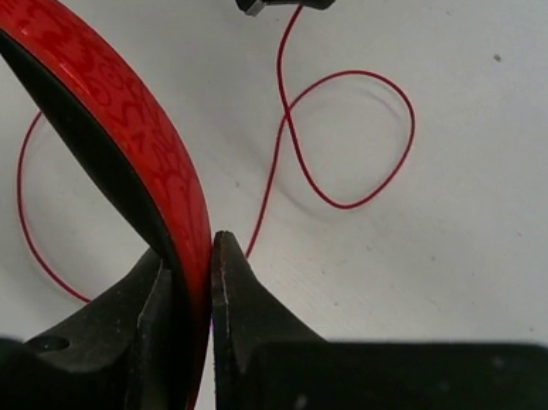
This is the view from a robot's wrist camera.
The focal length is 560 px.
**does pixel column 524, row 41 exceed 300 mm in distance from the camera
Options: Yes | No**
Yes

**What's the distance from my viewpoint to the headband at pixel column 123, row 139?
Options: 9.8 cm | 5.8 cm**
9.8 cm

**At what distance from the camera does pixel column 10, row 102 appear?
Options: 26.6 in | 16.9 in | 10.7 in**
16.9 in

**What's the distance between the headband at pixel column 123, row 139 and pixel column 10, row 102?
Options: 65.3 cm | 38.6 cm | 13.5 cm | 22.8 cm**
38.6 cm

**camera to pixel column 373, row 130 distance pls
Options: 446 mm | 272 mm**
446 mm

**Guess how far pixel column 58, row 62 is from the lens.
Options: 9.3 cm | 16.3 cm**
9.3 cm

